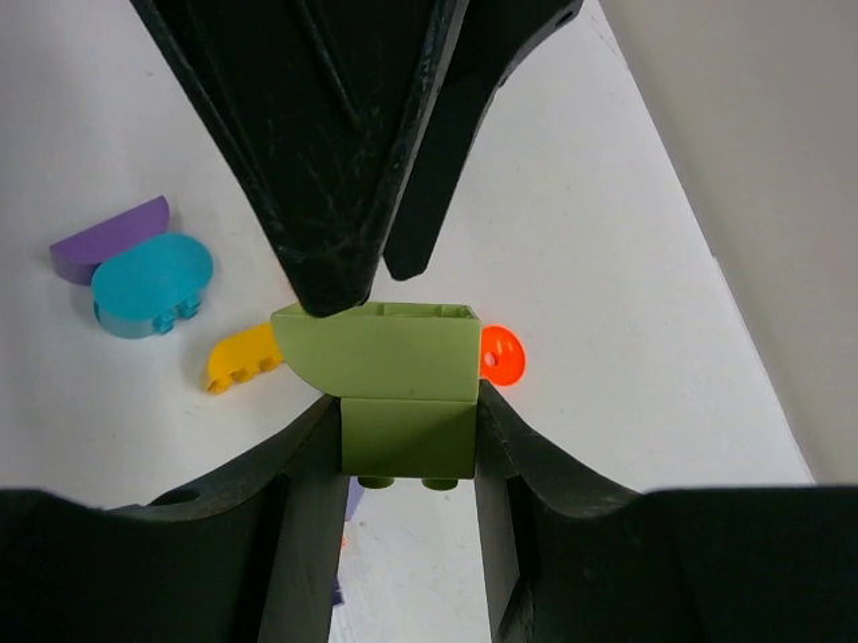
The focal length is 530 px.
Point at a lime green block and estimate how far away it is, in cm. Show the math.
Position in the image: (394, 438)
Opposite edges: (406, 476), (409, 400)
Size in the image = sqrt((409 - 406)^2 + (476 - 400)^2) = 76 px
True size: about 1.9 cm
Depth = focal length * true size / size in the image = 530 * 1.9 / 76 = 13.2 cm
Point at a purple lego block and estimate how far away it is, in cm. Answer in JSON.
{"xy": [75, 255], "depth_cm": 26.5}
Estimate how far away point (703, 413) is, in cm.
53.0
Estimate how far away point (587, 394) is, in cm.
45.7
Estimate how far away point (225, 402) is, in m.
0.31
